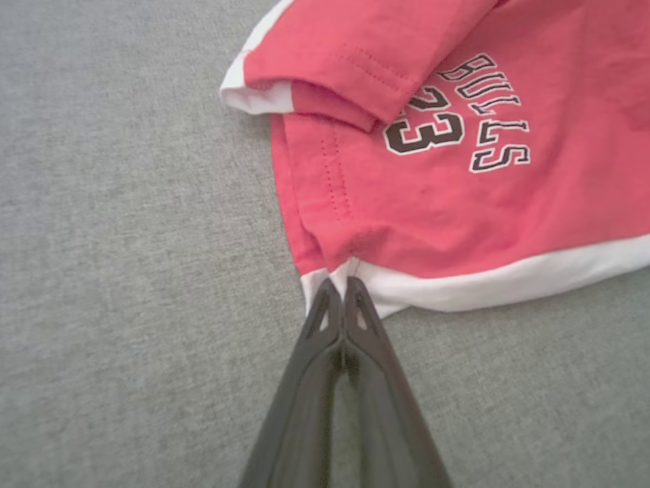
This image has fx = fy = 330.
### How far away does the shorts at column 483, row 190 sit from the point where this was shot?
123 mm

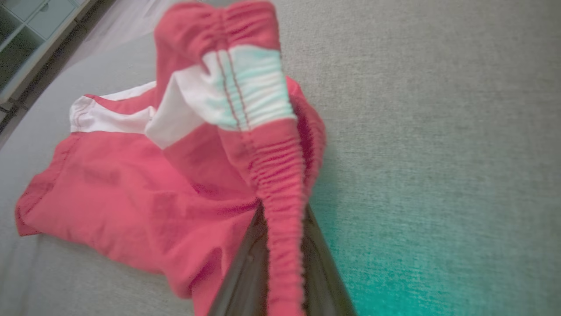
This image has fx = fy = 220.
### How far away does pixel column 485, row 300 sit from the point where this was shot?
82 mm

